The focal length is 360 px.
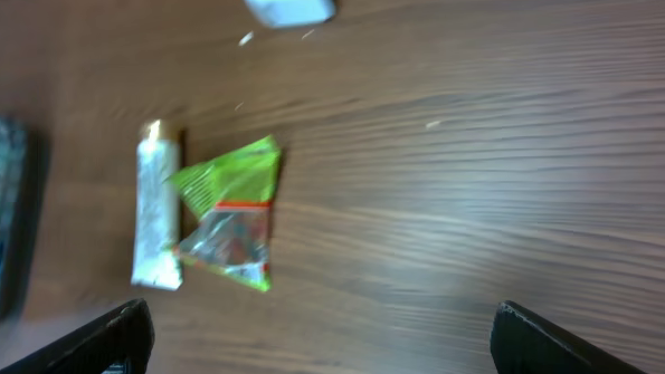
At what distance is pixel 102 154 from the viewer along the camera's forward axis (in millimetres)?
555

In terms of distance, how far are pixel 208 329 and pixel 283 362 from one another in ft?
0.359

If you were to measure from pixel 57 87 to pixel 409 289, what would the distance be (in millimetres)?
686

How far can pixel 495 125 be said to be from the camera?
34.1cm

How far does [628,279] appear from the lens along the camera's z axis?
291 millimetres

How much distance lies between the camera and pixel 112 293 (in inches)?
20.21

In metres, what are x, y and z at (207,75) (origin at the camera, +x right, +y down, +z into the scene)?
(-0.171, -0.152, 0.487)

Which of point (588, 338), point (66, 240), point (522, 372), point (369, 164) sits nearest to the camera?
point (522, 372)

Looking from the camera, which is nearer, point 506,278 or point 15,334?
point 506,278

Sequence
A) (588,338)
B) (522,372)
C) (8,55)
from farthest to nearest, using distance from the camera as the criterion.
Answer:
(8,55)
(588,338)
(522,372)

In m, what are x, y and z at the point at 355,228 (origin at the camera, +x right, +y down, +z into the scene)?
(0.024, 0.043, 0.382)

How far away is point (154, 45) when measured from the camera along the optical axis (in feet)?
1.761

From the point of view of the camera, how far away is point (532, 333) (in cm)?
7.8

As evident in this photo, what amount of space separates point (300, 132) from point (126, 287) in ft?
1.108

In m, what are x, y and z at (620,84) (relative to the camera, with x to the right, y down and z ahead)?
(0.240, -0.086, 0.308)

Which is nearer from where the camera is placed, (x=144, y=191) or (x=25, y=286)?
(x=144, y=191)

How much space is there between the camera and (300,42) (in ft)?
1.428

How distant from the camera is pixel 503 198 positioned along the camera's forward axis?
1.089ft

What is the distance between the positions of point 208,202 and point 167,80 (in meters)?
0.222

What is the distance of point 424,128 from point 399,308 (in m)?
0.179

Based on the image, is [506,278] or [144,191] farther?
[144,191]

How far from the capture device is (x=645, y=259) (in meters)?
0.289

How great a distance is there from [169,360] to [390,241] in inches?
13.04
